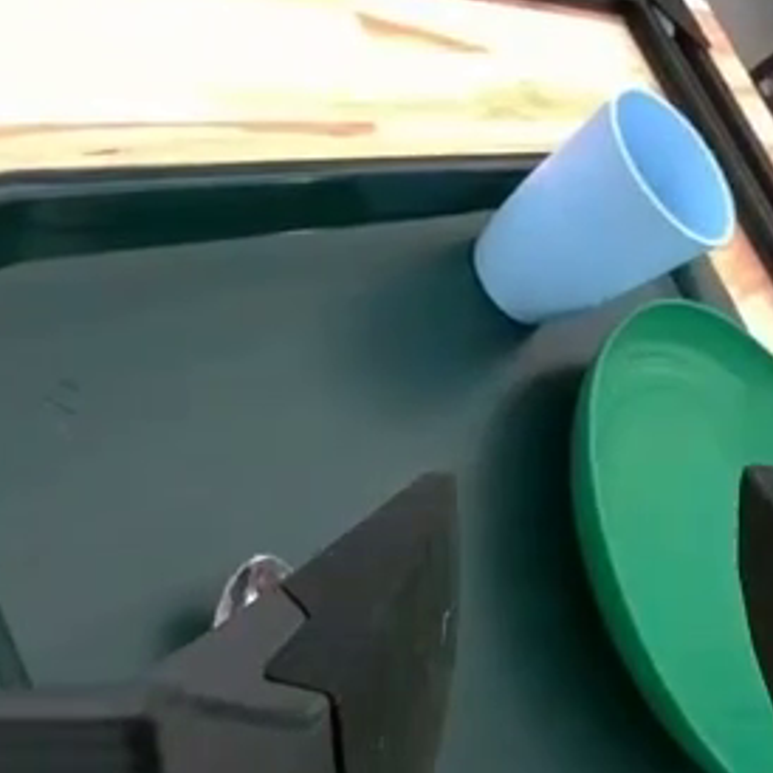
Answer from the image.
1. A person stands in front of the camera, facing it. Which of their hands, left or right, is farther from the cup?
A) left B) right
B
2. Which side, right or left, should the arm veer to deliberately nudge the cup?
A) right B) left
A
